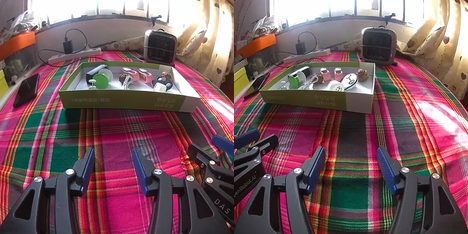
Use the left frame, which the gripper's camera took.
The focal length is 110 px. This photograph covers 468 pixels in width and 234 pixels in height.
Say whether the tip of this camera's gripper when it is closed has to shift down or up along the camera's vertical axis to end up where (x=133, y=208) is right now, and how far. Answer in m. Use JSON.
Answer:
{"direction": "down", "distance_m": 0.047}

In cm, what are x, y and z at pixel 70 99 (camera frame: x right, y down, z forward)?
(-7.3, -2.8, 16.2)

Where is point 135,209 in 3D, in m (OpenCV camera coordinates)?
(0.019, 0.089, 0.079)

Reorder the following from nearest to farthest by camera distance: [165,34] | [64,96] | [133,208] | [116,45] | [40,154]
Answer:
[133,208] → [40,154] → [64,96] → [165,34] → [116,45]

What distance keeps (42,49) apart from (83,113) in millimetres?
591

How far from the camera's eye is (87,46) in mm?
443

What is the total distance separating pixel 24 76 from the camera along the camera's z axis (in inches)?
13.89

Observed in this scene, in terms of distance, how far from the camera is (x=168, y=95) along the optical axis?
0.153m

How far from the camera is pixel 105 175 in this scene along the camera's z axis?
106mm

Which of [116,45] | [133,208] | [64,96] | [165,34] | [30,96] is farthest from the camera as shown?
[116,45]

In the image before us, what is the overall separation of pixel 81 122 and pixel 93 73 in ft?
0.379

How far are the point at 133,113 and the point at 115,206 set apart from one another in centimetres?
13.1

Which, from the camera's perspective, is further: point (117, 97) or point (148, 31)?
point (148, 31)

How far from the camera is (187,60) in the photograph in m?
0.627

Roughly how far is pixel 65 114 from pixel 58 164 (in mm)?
87

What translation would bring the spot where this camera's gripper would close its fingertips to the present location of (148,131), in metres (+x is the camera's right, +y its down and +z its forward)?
(0.048, -0.021, 0.019)

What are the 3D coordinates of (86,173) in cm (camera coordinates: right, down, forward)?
(-2.4, 4.4, 7.7)

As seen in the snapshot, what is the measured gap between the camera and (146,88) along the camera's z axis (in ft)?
0.737

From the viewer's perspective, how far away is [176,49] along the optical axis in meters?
0.298

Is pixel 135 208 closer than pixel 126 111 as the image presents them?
Yes

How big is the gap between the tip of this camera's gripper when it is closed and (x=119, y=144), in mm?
12

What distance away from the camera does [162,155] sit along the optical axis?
0.123 m

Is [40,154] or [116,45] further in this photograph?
[116,45]

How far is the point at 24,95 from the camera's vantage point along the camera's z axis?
0.205m

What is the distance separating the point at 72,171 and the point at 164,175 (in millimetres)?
71

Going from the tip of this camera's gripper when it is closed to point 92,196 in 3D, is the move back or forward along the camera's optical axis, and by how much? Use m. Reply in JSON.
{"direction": "back", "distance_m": 0.040}

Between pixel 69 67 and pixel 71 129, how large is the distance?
0.283m
